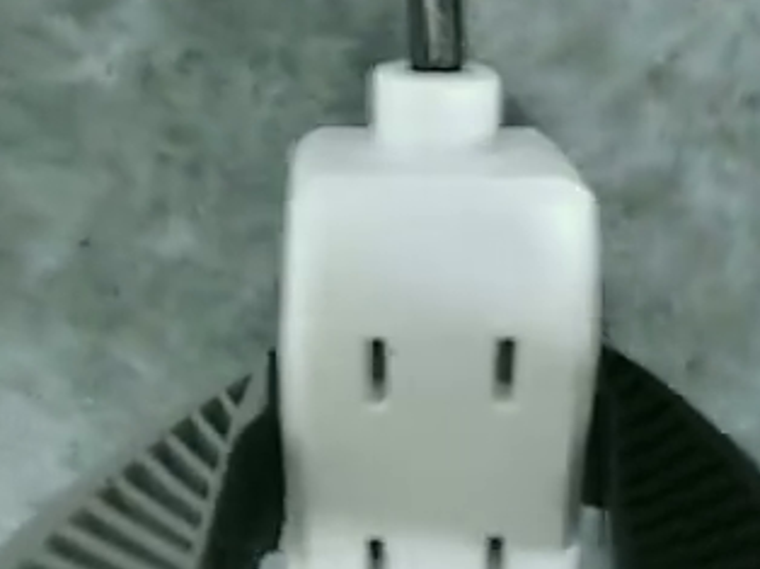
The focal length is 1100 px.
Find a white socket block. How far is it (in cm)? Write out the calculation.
Pixel: (441, 255)
Edge pixels: (279, 347), (596, 347)
Size in pixels = 596 - 279 = 317 px
Actual size: about 3.2 cm
Distance from the camera = focal length * actual size / size in pixels = 1100 * 3.2 / 317 = 11.1 cm
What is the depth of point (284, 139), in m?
0.126
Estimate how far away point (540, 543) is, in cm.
12.1
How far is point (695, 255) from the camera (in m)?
0.130
